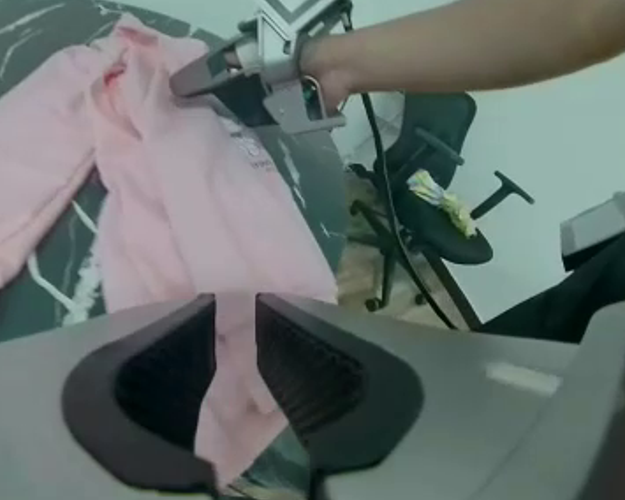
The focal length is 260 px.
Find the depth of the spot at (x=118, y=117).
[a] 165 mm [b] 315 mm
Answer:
[a] 165 mm
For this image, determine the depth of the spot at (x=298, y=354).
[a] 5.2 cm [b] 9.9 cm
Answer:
[b] 9.9 cm
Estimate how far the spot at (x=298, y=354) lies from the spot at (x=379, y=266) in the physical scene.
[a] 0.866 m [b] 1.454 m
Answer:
[b] 1.454 m
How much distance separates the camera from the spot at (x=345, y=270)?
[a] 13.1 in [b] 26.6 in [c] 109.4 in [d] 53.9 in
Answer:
[d] 53.9 in
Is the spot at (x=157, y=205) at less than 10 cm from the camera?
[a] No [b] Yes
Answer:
[a] No
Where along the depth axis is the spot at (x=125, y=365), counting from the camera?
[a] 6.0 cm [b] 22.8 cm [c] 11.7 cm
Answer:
[a] 6.0 cm
